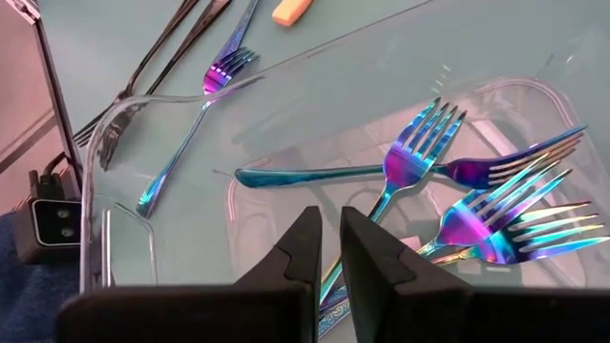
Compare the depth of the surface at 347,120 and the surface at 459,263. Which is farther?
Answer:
the surface at 347,120
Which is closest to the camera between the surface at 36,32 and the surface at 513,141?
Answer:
the surface at 513,141
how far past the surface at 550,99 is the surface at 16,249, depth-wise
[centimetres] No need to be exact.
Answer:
about 6 cm
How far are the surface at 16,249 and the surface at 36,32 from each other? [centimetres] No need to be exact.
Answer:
about 30 cm
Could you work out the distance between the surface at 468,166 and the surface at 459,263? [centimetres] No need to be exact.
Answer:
about 6 cm
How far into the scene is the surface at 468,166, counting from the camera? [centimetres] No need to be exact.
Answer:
about 18 cm
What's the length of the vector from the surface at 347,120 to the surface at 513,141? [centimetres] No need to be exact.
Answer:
about 10 cm
